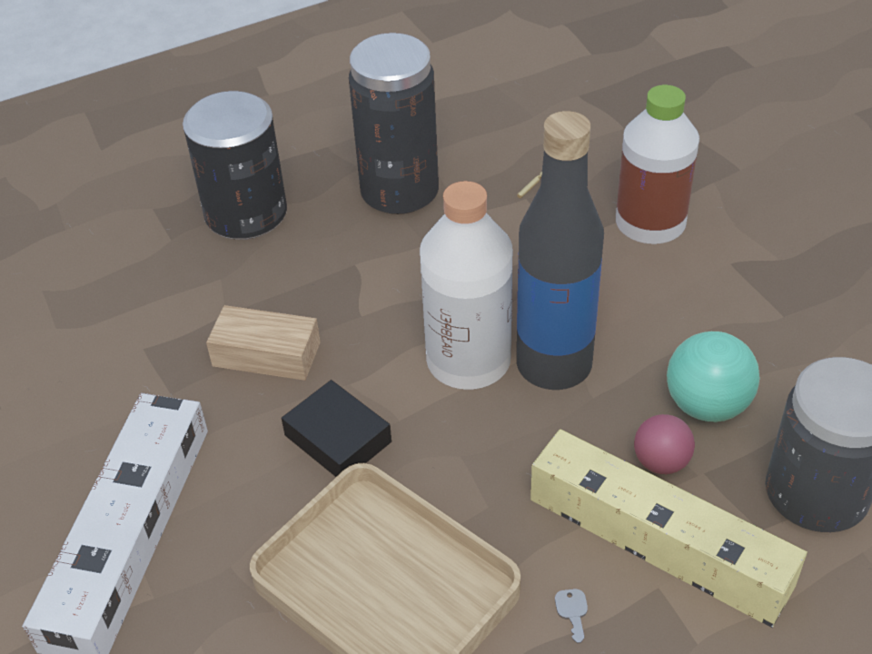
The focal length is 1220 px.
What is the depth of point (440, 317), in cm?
89.5
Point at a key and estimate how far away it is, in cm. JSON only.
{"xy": [572, 610], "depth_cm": 80.7}
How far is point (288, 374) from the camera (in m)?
0.955
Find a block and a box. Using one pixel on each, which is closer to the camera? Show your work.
Block: at (263, 342), depth ≈ 94.5 cm
Box: at (668, 527), depth ≈ 80.1 cm
Compare the depths: 80.1 < 94.5
Closer: box
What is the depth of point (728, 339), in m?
0.884
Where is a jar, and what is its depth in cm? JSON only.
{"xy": [825, 448], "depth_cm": 78.1}
